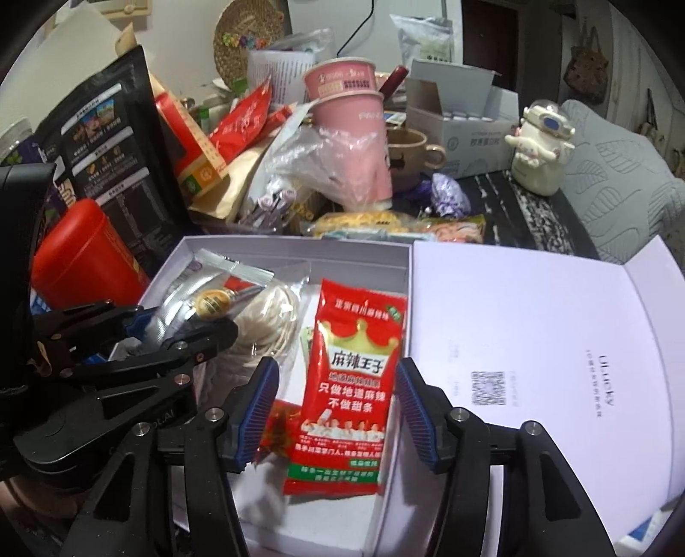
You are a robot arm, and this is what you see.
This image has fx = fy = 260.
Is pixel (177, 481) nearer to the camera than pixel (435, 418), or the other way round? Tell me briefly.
Pixel (435, 418), I think.
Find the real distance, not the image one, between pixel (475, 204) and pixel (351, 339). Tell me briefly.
Just about 29.1 cm.
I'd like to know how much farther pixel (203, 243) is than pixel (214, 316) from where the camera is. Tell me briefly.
About 9.2 cm.
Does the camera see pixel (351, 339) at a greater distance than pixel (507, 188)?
No.
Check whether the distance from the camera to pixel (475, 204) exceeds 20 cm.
Yes.
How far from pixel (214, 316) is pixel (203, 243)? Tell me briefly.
Roughly 12.7 cm in a straight line.
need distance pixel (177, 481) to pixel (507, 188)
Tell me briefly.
55.6 cm
